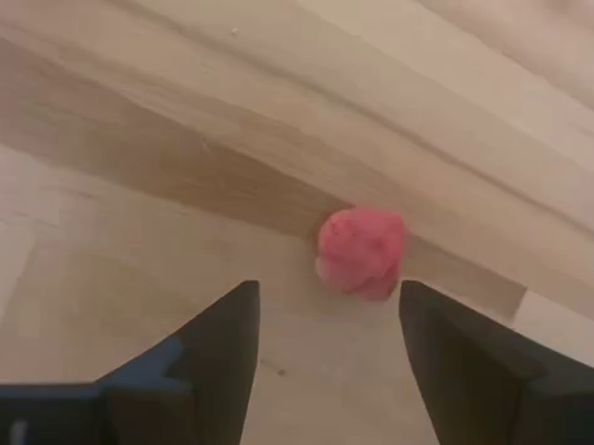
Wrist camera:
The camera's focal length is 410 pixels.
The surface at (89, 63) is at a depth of 11.7cm.
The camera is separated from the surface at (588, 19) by 14.0cm.
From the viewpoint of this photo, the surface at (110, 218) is 12.3cm away.
